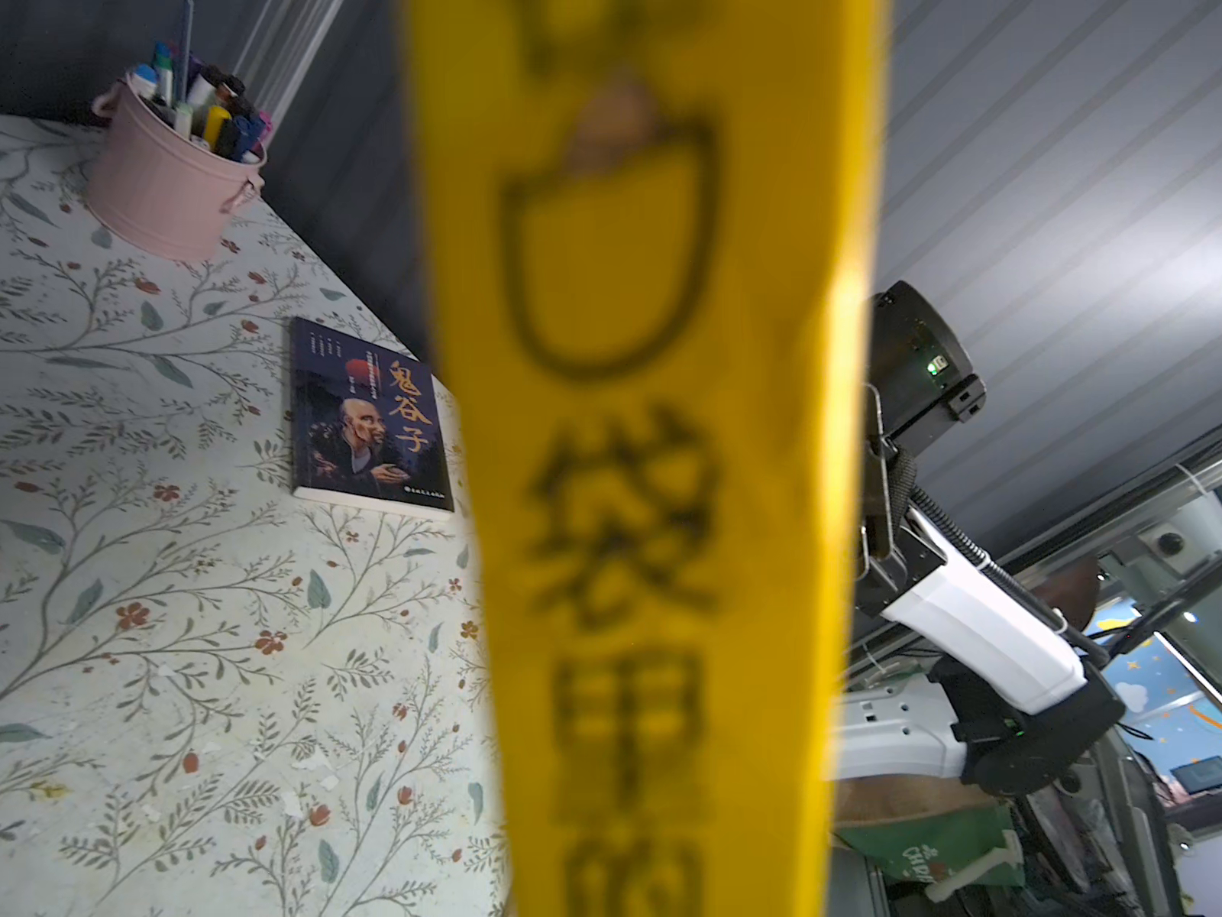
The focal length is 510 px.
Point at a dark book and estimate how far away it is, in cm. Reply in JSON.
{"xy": [366, 415], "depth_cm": 53.6}
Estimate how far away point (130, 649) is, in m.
0.309
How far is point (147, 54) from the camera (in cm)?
49.1
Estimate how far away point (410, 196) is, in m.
0.621
